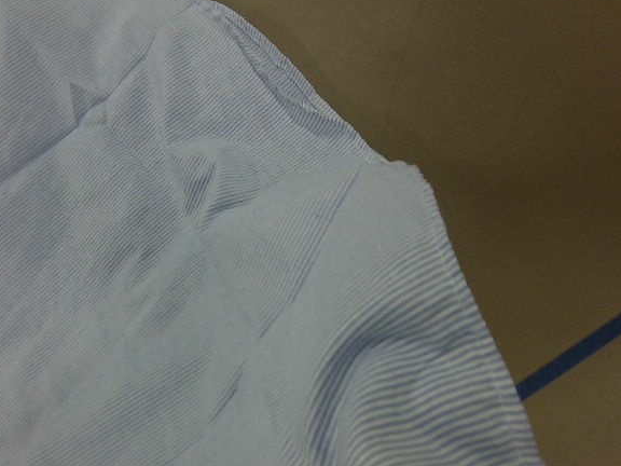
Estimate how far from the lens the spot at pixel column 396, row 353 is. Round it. 0.16 m
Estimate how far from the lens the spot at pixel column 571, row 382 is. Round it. 0.28 m
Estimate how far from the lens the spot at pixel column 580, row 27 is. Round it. 0.29 m
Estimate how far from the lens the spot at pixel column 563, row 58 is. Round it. 0.29 m
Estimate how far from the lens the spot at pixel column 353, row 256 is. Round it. 0.18 m
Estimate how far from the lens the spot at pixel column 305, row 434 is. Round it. 0.17 m
